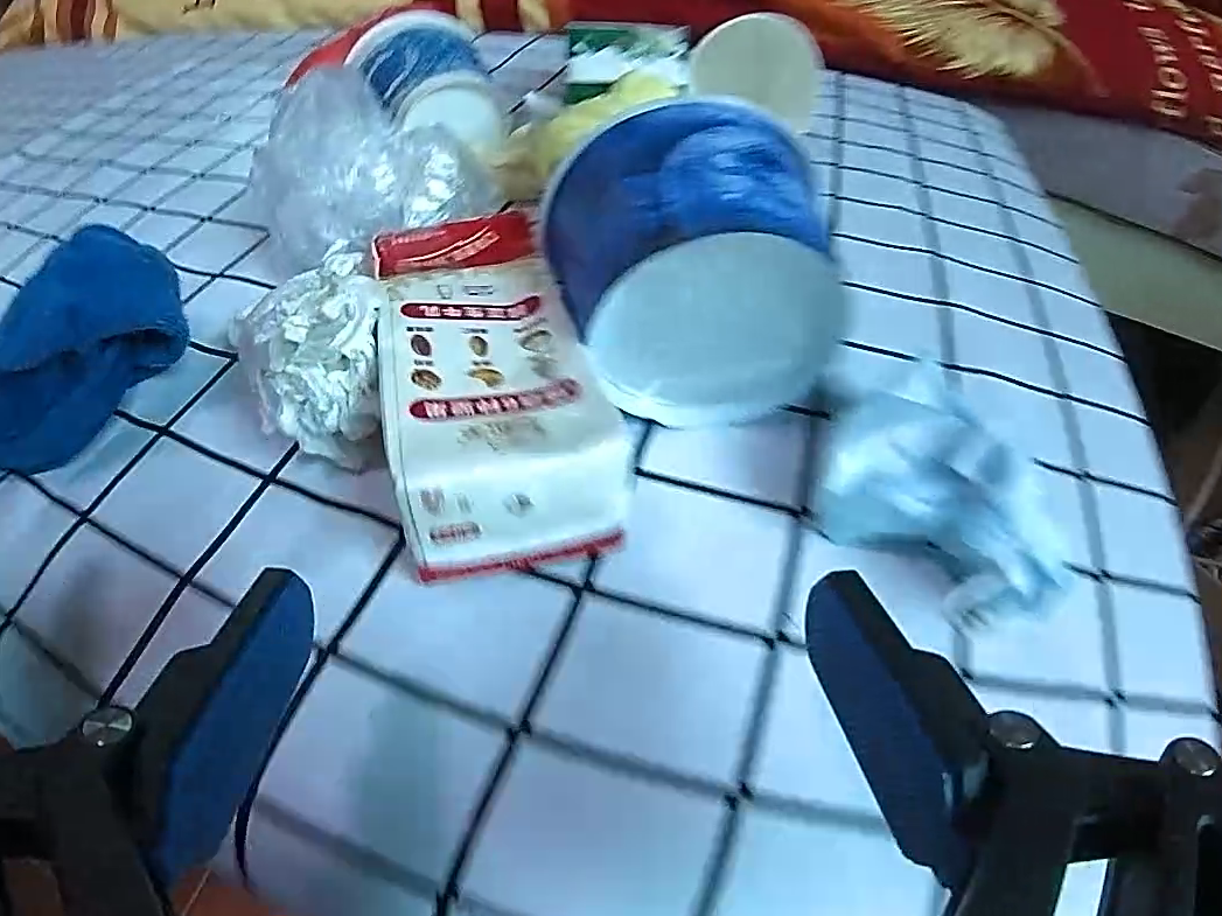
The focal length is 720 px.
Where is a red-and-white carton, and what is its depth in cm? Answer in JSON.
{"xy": [488, 399], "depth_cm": 16.1}
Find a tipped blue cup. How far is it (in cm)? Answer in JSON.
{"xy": [688, 257], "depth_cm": 15.4}
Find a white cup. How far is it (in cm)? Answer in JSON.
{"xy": [761, 63], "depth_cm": 31.4}
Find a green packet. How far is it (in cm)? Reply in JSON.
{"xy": [619, 47], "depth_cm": 28.8}
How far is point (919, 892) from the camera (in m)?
0.099
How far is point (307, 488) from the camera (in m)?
0.183
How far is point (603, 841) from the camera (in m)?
0.115
